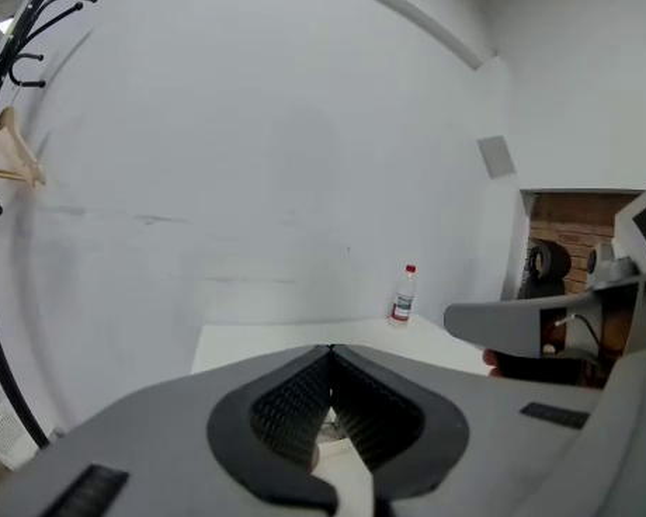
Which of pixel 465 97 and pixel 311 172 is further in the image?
pixel 465 97

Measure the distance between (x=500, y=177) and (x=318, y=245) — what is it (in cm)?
106.6

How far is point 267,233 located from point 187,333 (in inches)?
15.33

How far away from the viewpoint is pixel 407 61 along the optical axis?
643mm

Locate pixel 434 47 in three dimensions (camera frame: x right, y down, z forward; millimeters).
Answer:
(561, -1052, 677)

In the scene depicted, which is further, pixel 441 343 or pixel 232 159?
pixel 441 343

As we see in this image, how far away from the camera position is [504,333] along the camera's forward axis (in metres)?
0.10

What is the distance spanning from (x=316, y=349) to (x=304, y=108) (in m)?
0.68

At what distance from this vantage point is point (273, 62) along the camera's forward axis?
1.614ft

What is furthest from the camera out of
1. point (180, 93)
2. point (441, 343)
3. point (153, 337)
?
point (441, 343)

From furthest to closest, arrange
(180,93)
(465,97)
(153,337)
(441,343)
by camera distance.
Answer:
1. (465,97)
2. (441,343)
3. (153,337)
4. (180,93)

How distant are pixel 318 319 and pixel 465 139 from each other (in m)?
1.08

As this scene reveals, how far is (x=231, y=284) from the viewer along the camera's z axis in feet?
1.95

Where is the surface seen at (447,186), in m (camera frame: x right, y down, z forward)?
(0.554, -0.314, 0.820)

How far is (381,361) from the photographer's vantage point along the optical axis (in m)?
0.09

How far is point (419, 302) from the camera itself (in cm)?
87.0

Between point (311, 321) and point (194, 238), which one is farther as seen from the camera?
point (311, 321)

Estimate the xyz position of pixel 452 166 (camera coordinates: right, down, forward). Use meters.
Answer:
(0.597, -0.412, 0.816)

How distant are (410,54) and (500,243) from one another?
1.03m

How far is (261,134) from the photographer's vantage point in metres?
0.54

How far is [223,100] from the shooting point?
1.569ft

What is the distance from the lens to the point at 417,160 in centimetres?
74.1

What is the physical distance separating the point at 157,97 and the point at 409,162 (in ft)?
2.86
